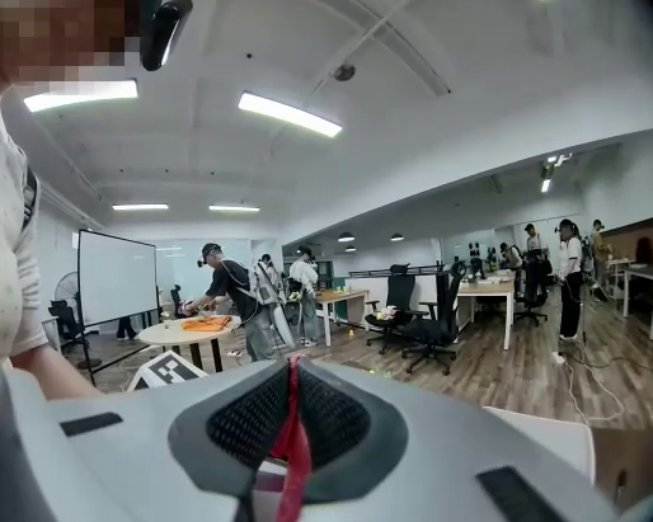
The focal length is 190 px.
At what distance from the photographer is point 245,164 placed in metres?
3.673

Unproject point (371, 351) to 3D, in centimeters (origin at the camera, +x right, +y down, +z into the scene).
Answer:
(63.8, 121.8, 248.1)

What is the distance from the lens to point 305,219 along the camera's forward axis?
483.1 centimetres

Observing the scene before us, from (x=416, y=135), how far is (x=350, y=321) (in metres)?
3.295

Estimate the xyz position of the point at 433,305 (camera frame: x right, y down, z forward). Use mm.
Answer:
(1359, 545, 2283)

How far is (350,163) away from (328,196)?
2.820 ft

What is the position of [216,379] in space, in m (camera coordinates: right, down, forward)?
(-0.047, 0.052, 0.067)

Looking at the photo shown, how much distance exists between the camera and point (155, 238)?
3.715 m

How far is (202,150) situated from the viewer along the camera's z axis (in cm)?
288.6

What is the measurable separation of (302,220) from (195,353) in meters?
4.123

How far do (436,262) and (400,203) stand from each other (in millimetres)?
2233

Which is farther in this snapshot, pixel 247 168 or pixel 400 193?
pixel 247 168

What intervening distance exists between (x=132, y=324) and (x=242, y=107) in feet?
14.548

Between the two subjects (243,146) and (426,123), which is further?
(243,146)

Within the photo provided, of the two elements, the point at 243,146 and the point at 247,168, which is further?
the point at 247,168

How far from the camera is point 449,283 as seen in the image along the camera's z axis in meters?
2.355

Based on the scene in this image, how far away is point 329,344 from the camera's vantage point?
2795 mm

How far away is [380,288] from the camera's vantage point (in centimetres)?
310.3

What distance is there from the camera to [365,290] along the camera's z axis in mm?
3283

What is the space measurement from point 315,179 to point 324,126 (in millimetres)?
2313

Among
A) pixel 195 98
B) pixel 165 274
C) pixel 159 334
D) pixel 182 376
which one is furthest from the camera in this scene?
pixel 165 274

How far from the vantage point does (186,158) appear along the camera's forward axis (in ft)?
9.608

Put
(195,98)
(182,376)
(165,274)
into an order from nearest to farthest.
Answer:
(182,376) < (195,98) < (165,274)
